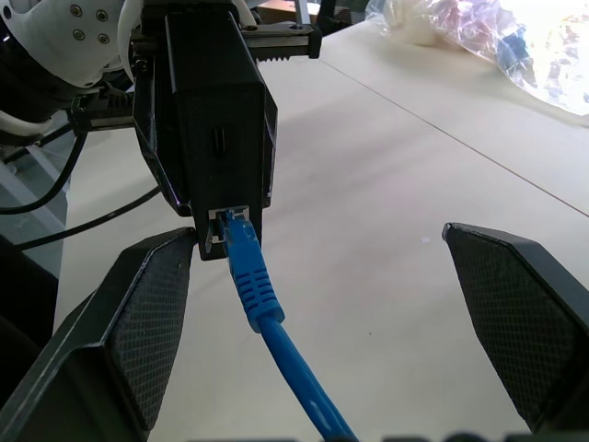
Query: Distance between the spot at pixel column 374, row 162 and the spot at pixel column 25, row 44 please
Use m. Reply in plain English.
Result: It's about 0.262 m.
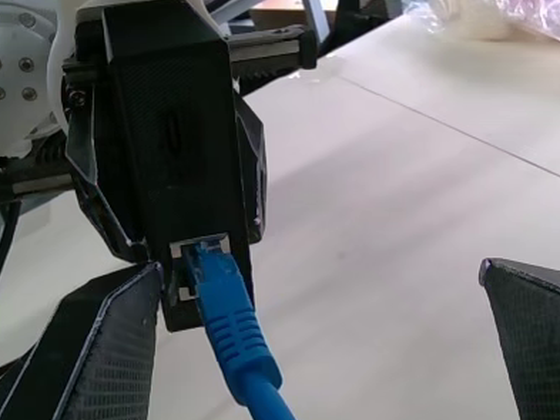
Query: Distance between the spot at pixel column 378, row 126 and the spot at pixel column 402, row 239 please
Use m. Reply in plain English.
Result: It's about 0.162 m.
